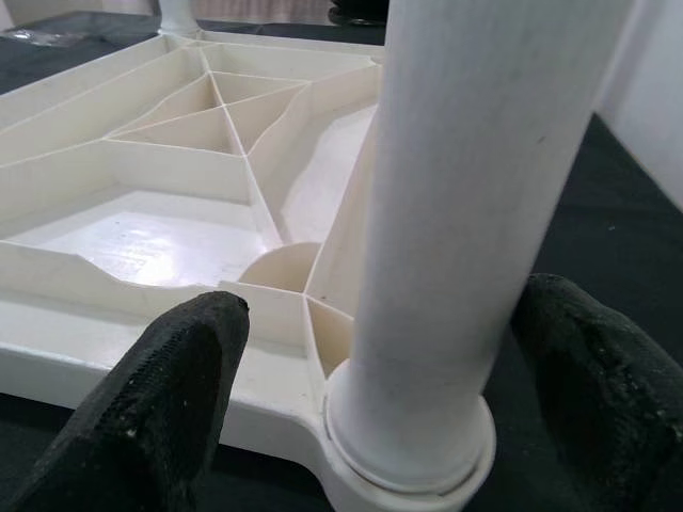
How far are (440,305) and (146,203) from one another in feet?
0.780

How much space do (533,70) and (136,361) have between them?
0.244 ft

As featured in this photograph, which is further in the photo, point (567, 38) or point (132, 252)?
point (132, 252)

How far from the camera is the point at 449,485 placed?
11.1 cm

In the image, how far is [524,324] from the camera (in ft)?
0.282

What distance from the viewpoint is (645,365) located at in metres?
0.062

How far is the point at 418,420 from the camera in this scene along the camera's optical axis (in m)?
0.101

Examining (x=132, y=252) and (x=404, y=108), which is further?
(x=132, y=252)

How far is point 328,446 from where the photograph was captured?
122 millimetres

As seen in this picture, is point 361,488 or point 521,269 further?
point 361,488

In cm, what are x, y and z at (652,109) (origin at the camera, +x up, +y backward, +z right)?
(13.2, -39.5, 28.2)

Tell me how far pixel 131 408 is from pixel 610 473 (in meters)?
0.070

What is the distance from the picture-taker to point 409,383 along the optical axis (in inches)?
3.76

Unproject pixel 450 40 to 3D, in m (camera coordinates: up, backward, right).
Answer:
(0.031, -0.062, 0.015)

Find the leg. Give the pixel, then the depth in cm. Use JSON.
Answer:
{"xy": [471, 214], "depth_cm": 7.0}

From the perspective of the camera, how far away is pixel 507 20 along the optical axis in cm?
5.9

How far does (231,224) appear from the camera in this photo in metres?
0.255
